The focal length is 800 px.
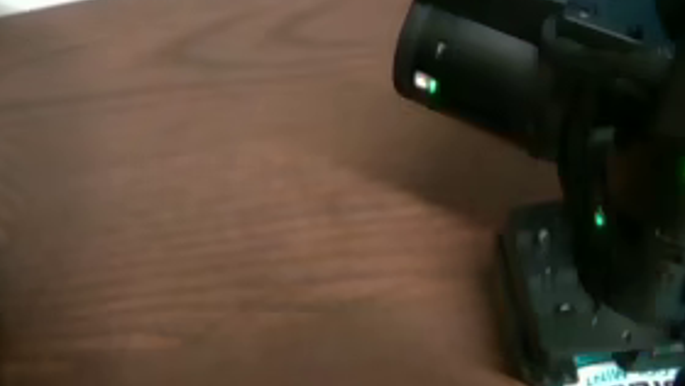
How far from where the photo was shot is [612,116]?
242 millimetres

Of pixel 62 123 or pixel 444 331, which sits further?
pixel 62 123

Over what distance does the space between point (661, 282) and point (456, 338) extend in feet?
0.49

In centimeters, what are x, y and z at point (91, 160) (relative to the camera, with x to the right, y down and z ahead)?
(-16.9, -2.2, 52.1)

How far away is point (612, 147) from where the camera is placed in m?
0.25

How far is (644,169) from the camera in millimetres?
244

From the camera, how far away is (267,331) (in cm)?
42.9

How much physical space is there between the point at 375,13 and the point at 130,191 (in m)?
0.23

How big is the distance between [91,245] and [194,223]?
6.4cm

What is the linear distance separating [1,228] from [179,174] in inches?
4.62

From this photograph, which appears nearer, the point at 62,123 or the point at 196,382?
the point at 196,382

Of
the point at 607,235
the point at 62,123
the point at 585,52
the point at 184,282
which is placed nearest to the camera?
the point at 585,52

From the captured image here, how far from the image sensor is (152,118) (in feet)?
1.79

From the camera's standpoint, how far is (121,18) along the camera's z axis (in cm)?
62.5

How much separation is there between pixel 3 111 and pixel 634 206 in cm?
45.9

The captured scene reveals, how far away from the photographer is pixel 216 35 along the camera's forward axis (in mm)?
599

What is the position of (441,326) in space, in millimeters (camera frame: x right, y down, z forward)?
(50, 68, 424)

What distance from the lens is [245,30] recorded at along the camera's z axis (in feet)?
1.97

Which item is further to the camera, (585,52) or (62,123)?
(62,123)

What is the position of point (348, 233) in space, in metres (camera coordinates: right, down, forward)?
(0.002, 0.023, 0.467)

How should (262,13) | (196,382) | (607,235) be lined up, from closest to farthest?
1. (607,235)
2. (196,382)
3. (262,13)

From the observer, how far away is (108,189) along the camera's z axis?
50.3cm

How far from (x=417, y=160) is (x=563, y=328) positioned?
20.2 centimetres
